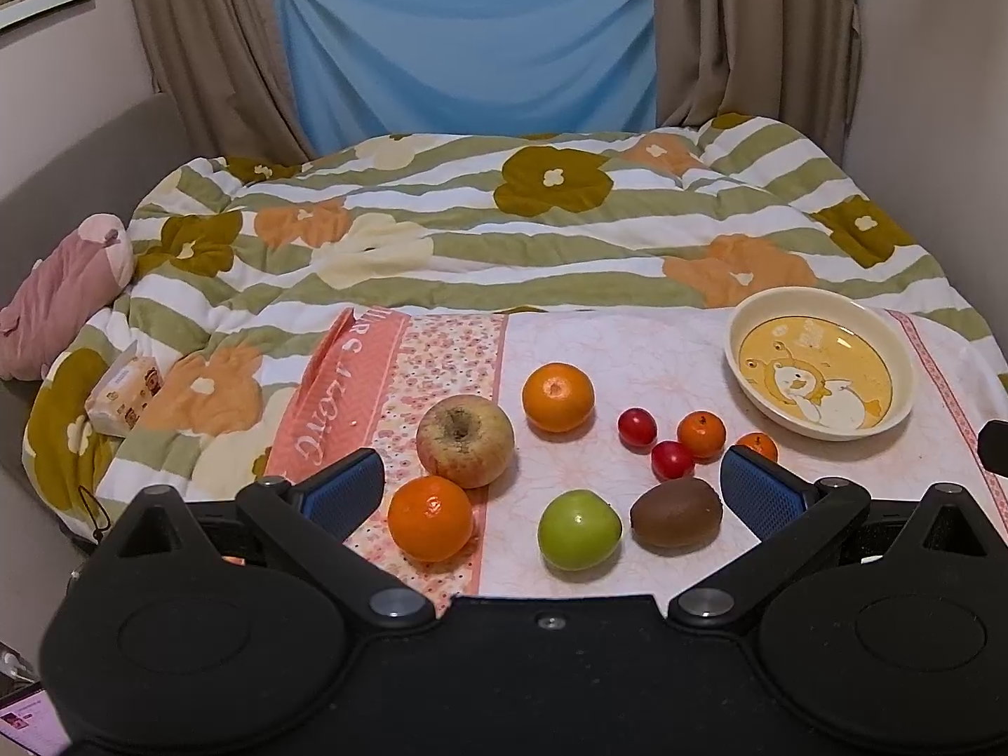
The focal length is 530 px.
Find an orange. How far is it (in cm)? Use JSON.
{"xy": [559, 392], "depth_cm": 41.9}
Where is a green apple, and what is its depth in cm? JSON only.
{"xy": [579, 528], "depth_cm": 32.2}
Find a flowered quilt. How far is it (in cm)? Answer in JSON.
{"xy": [251, 256], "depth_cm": 97.9}
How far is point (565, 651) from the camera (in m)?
0.053
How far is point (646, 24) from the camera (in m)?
1.387
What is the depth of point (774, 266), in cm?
88.3
